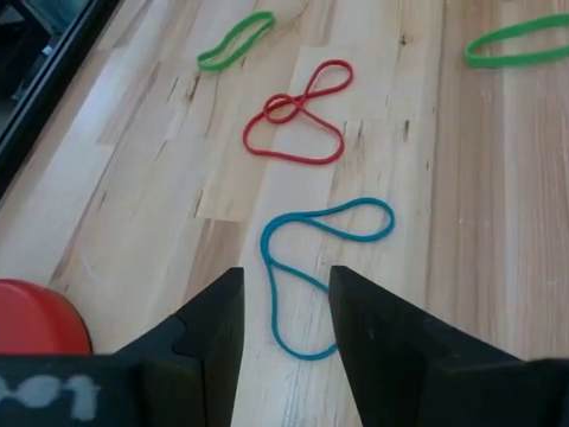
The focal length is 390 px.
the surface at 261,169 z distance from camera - 25 cm
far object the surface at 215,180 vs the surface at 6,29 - The surface at 6,29
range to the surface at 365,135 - 24 cm
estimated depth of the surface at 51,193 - 29 cm
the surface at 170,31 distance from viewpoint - 35 cm
